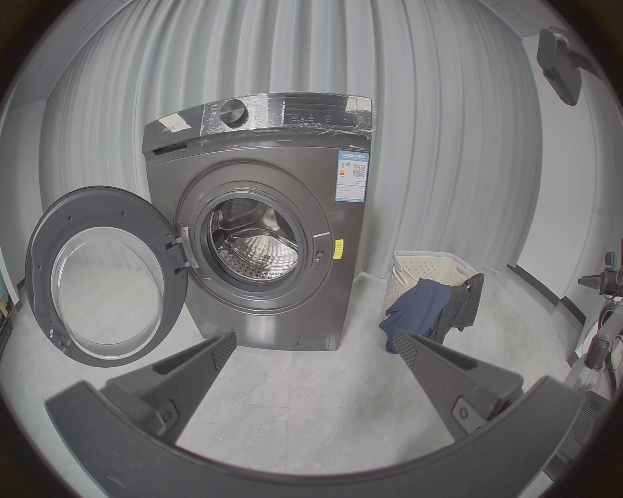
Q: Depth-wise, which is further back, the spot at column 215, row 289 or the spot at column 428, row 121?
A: spot at column 428, row 121
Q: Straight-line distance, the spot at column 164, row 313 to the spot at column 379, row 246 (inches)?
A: 43.9
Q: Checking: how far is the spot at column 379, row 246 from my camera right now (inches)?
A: 41.3
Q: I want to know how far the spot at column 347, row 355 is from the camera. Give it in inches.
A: 24.5
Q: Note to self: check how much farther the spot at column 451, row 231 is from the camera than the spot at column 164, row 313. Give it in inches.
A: 25.4
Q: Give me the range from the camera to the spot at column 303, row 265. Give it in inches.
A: 17.6
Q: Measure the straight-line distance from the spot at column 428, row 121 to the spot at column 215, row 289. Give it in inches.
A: 51.8
